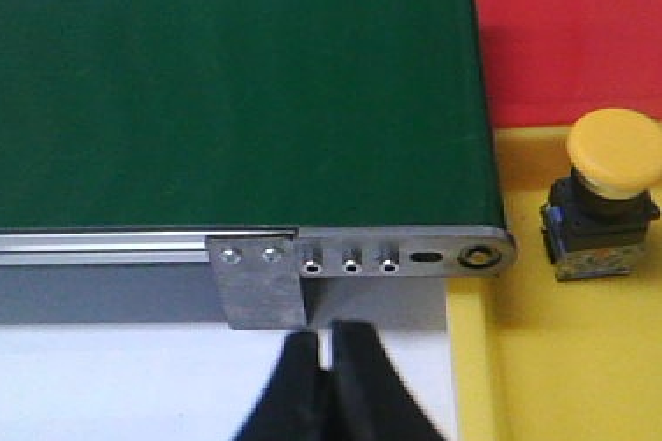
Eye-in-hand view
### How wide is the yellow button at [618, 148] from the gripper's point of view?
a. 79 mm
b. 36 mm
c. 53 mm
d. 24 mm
b. 36 mm

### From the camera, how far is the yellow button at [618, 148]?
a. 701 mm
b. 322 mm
b. 322 mm

